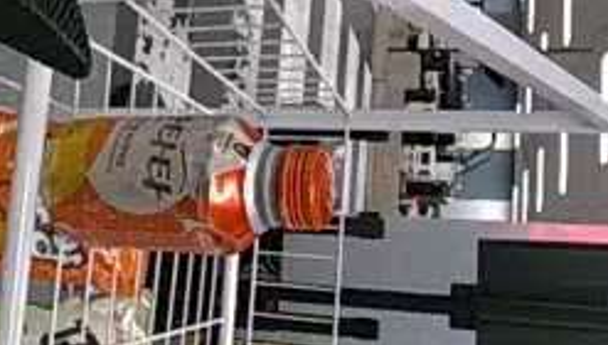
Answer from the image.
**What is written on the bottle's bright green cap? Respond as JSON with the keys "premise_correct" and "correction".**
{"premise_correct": false, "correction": "The bottle's cap is orange, not green."}

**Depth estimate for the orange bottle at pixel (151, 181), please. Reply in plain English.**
22.8 centimetres from the camera.

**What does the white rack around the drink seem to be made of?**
Coated metal wire

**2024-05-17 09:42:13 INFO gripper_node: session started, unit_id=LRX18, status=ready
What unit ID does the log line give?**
LRX18

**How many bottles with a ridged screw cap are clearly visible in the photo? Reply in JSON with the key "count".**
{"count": 1}

